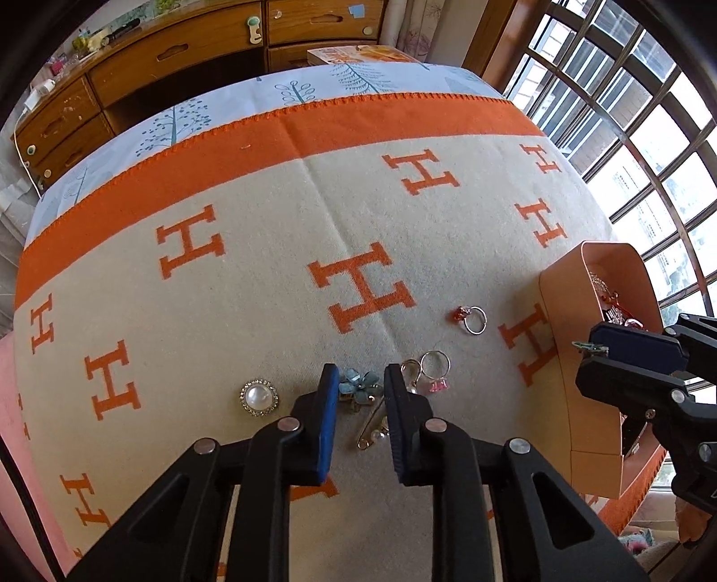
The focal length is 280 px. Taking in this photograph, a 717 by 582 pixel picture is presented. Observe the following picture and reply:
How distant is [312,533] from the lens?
0.353 feet

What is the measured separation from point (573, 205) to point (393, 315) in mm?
244

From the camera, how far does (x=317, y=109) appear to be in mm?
201

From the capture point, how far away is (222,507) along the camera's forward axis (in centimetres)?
5.3

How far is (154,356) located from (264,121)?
20.3cm

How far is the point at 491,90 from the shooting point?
0.904 feet

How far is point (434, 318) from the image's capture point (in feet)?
0.50

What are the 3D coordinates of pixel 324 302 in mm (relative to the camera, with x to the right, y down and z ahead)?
(-18, -1, 148)

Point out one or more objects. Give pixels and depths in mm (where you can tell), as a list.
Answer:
- H-patterned blanket (268,277): 149 mm
- round pearl brooch (259,397): 128 mm
- pearl safety pin (384,431)
- blue flower ornament (359,387): 131 mm

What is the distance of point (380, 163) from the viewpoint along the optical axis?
0.609 feet

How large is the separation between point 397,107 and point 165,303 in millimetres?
257

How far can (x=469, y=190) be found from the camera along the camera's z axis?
188 mm

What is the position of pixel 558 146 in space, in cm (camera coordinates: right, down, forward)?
(51.5, -40.3, 47.5)

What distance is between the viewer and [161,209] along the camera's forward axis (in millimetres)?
155

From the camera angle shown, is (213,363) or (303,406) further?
(213,363)

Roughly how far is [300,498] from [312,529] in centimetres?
2.1

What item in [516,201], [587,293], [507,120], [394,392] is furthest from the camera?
[507,120]

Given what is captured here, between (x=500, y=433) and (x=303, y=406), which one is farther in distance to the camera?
(x=500, y=433)
